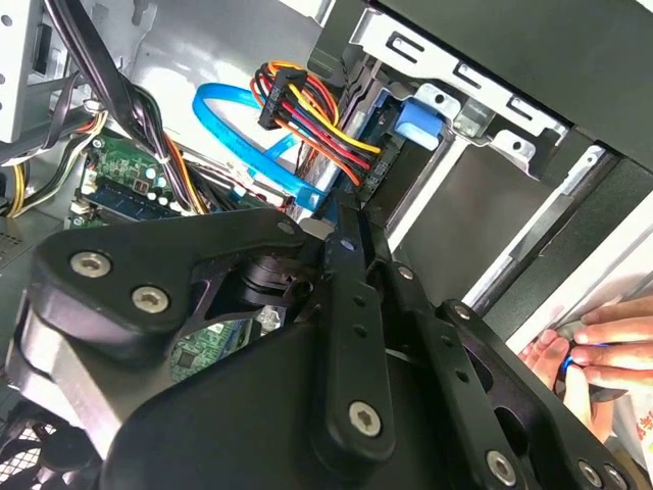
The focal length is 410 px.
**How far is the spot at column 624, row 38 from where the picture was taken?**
4.8 inches

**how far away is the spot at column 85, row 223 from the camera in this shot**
12.9 inches

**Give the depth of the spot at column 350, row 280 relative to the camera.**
3.8 inches

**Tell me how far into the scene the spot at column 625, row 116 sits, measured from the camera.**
5.2 inches

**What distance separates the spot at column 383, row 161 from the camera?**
5.9 inches

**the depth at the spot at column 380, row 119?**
6.3 inches

